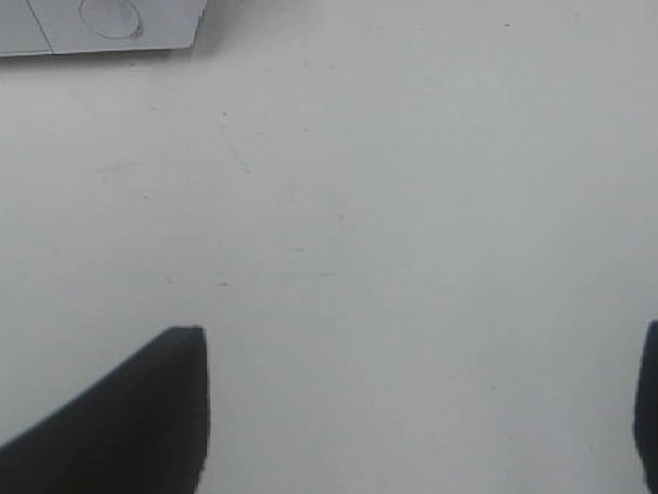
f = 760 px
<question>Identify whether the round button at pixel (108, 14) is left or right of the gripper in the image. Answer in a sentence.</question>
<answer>To center on the round button at pixel (108, 14), the arm must translate left.</answer>
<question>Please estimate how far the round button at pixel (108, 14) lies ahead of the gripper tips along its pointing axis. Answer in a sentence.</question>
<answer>The fingertips would draw level with the round button at pixel (108, 14) after a forward move of 0.398 metres.</answer>
